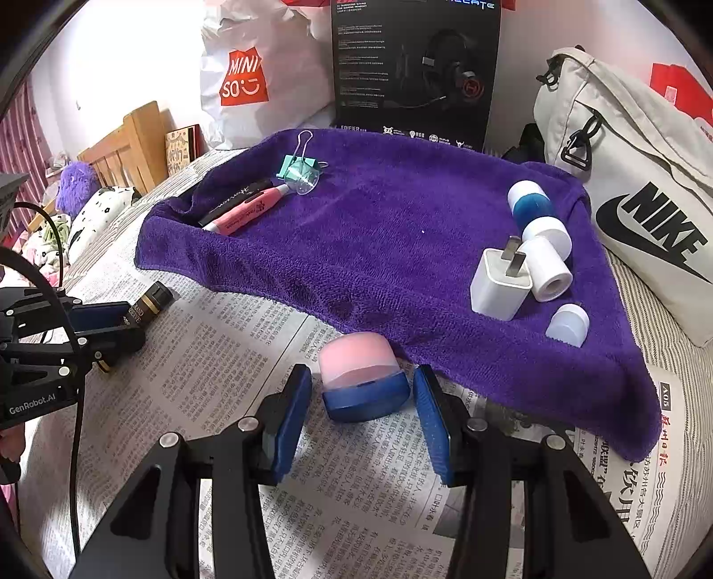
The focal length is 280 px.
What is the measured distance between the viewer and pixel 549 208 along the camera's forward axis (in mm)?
157

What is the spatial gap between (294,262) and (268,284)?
2.8 cm

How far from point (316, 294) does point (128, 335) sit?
12.8cm

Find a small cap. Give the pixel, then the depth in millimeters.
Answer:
[567,324], 114 millimeters

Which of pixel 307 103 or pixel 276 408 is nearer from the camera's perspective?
pixel 276 408

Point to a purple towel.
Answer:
[379, 232]

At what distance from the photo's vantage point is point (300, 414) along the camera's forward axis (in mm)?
91

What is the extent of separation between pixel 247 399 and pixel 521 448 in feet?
0.387

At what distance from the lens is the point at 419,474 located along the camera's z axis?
97mm

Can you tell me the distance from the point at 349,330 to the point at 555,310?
0.419 feet

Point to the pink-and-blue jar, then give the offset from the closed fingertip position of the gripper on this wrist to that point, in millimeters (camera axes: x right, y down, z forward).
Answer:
(363, 379), offset (0, -6, -24)

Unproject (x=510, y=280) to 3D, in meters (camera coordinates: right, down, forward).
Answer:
(0.073, -0.011, 0.121)

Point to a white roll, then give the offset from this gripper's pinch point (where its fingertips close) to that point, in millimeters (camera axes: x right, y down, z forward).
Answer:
(548, 272), offset (104, -54, -1)

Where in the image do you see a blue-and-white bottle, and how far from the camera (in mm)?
[533,209], 161 mm

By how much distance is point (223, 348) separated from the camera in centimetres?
13.7

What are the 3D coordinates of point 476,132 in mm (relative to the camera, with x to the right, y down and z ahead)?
(142, -213, 271)

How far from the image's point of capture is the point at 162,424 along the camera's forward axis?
10.5cm

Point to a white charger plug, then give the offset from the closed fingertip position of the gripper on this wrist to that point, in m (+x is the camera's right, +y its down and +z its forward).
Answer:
(499,285), offset (0.066, -0.045, -0.008)

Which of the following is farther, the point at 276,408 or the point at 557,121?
the point at 557,121

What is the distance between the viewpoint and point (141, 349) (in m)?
0.134

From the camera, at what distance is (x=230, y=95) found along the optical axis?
26.1 cm

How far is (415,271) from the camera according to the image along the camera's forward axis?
16.4 centimetres

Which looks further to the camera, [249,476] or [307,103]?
[307,103]
